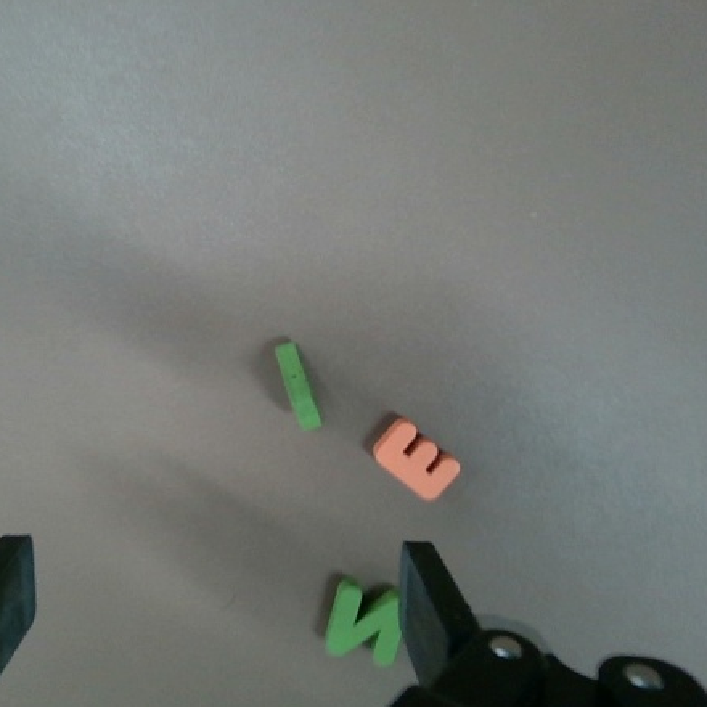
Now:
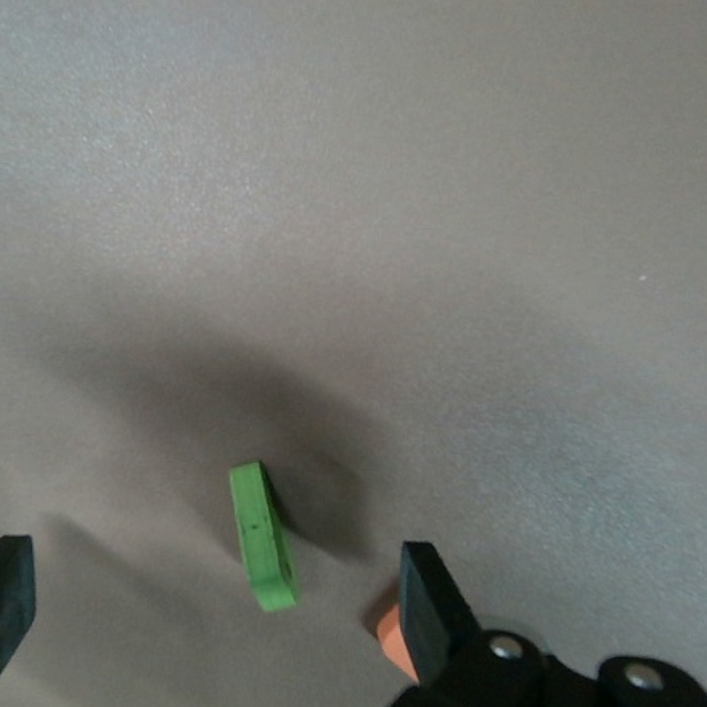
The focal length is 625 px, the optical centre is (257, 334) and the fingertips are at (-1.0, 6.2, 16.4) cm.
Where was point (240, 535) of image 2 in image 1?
[284, 381]
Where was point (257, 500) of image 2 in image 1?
[295, 363]
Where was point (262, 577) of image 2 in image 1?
[300, 404]
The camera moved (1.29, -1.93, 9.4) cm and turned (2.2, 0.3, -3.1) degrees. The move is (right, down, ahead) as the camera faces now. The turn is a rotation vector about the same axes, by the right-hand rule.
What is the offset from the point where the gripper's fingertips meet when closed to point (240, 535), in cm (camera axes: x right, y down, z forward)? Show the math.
Match in image 1: (284, 381)
Lens distortion: small
Corrected for the turn = (284, 381) rotated by (-2.2, -0.3, 3.1) degrees = (278, 407)
Shift in y = 407 - 535 = -128 px
Pixels from centre = 407 - 334 = 73 px
Depth = (focal length · move down - pixels from centre · move ahead) / shift = (625 · (-1.93) - 73 · 9.4) / (-128) = (-1206.25 - 686.2) / (-128) = -1892.45 / (-128) = 14.8 cm
Right of the camera = (x - centre x) · depth / focal length = (240 - 257) · 14.8 / 625 = -0.4 cm
Down from the camera = (y - centre y) · depth / focal length = (535 - 334) · 14.8 / 625 = 4.8 cm
Offset = (right, down, depth) - fingertips = (-0.4, 4.8, 14.8) - (-1.0, 6.2, 16.4) = (0.6, -1.4, -1.6) cm
Would the fingertips close on that exact spot? maybe
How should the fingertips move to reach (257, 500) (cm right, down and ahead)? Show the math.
Match in image 1: (295, 363)
Lens distortion: small
Corrected for the turn = (295, 363) rotated by (-2.2, -0.3, 3.1) degrees = (290, 389)
Shift in y = 389 - 500 = -111 px
Pixels from centre = 389 - 334 = 55 px
Depth = (focal length · move down - pixels from centre · move ahead) / shift = (625 · (-1.93) - 55 · 9.4) / (-111) = (-1206.25 - 517) / (-111) = -1723.25 / (-111) = 15.5 cm
Right of the camera = (x - centre x) · depth / focal length = (257 - 257) · 15.5 / 625 = 0.0 cm
Down from the camera = (y - centre y) · depth / focal length = (500 - 334) · 15.5 / 625 = 4.1 cm
Offset = (right, down, depth) - fingertips = (0.0, 4.1, 15.5) - (-1.0, 6.2, 16.4) = (1.0, -2.1, -0.9) cm
Would the fingertips close on that exact spot? no
